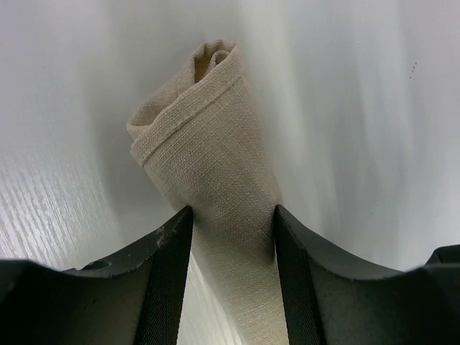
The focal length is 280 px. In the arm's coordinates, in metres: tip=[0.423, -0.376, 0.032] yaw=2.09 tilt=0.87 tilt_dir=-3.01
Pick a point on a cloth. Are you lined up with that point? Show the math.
Cloth: pixel (195, 132)
Spot straight below the gripper: (230, 208)
Gap right in the image ≈ -0.022 m
Gap up in the image ≈ 0.039 m
Image right, in the arm's axes = (cos(yaw), sin(yaw)) = (cos(2.09), sin(2.09)) = (-0.496, 0.868)
Image up, in the arm's axes = (-sin(yaw), cos(yaw)) = (-0.868, -0.496)
Move = gap right × image right + gap up × image up = -0.022 × (-0.496, 0.868) + 0.039 × (-0.868, -0.496) = (-0.023, -0.038) m
Target = tip + move = (0.423, -0.376) + (-0.023, -0.038) = (0.400, -0.414) m
Length of the move = √((-0.023)² + (-0.038)²) = 0.044 m
Lined up (within 0.02 m)? 0.044 ≥ 0.02, so no
